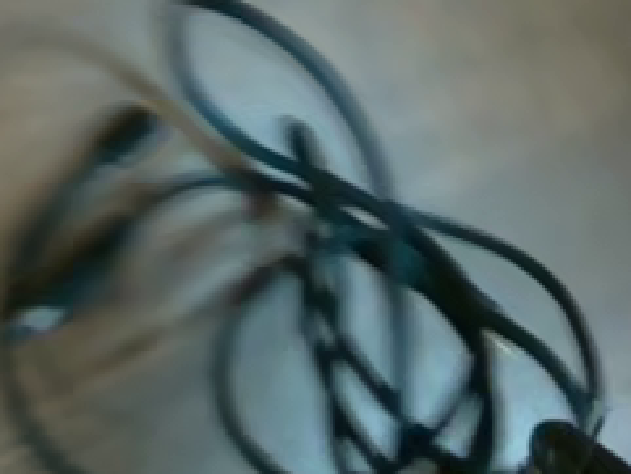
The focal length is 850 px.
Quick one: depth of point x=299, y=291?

32.0 cm

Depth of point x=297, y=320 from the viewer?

31.9 cm

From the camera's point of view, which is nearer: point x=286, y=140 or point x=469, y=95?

Point x=286, y=140

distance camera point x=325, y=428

32.6 cm

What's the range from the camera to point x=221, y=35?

30.0 cm

